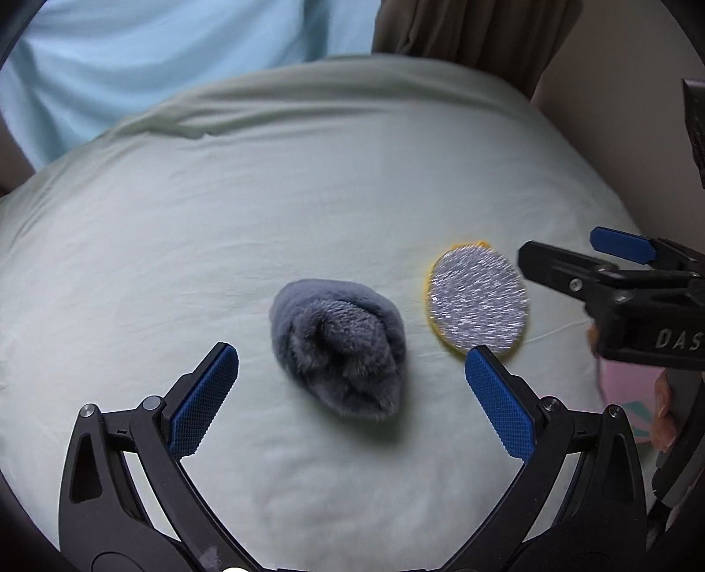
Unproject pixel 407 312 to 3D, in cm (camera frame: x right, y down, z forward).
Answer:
(4.7, 2.8, 21.0)

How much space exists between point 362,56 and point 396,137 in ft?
0.802

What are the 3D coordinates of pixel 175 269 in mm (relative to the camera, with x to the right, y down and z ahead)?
(-159, -7, 210)

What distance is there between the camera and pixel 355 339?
14.4cm

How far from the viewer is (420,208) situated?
26.6cm

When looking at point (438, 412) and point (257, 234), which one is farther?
point (257, 234)

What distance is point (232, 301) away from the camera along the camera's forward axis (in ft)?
0.663

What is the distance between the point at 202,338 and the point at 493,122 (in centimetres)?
53.4

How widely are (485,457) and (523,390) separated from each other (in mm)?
143

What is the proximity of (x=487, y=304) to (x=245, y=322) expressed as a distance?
0.644 feet

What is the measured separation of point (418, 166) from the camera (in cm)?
29.8

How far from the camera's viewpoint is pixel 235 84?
1.033 feet

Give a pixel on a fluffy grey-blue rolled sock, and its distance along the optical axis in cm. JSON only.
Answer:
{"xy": [339, 347], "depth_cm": 14.7}

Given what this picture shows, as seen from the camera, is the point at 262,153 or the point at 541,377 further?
the point at 262,153

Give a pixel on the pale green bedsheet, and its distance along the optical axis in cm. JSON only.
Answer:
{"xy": [308, 185], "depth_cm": 26.8}

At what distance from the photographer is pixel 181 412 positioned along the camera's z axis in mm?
61

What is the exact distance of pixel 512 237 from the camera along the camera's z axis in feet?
0.850

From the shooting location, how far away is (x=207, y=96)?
0.998ft

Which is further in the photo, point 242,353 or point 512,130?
point 512,130
